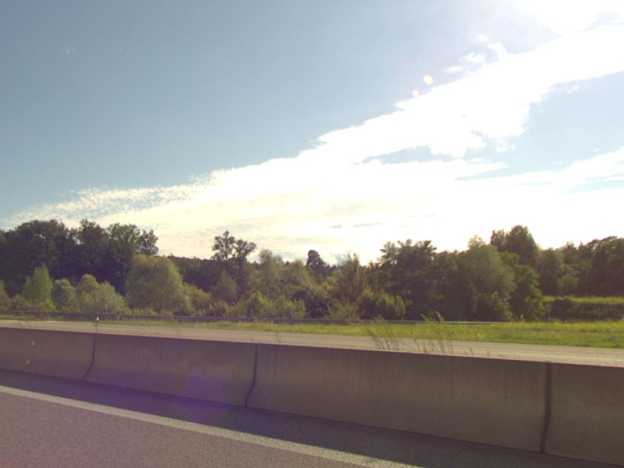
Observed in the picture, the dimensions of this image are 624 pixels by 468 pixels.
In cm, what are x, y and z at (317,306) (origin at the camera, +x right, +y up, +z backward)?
(57, -789, -6858)

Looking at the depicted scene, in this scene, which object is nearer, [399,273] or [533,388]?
[533,388]

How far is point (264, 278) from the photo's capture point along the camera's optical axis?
69.9 m

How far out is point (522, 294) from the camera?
7057cm

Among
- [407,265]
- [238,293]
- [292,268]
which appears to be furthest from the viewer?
[292,268]

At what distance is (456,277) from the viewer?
61412 mm

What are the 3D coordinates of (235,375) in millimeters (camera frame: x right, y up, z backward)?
(-1015, -1827, -8044)

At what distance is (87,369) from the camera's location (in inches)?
386

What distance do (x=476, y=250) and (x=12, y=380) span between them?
60.9 meters

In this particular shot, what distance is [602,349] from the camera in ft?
75.5

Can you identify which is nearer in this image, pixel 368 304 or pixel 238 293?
pixel 368 304

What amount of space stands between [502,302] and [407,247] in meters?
11.1

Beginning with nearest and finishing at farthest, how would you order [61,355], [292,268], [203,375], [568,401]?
1. [568,401]
2. [203,375]
3. [61,355]
4. [292,268]

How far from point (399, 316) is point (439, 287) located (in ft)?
27.4

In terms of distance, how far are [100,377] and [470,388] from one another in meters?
5.91

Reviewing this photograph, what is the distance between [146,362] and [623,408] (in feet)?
20.4

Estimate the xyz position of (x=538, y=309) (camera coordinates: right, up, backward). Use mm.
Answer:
(24812, -8339, -72303)

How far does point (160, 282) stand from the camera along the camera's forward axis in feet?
210

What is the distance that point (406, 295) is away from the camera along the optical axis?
6089 centimetres

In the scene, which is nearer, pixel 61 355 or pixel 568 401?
pixel 568 401

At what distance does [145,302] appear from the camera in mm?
65605

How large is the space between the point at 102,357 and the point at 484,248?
60911 millimetres

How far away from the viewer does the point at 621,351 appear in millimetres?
22017
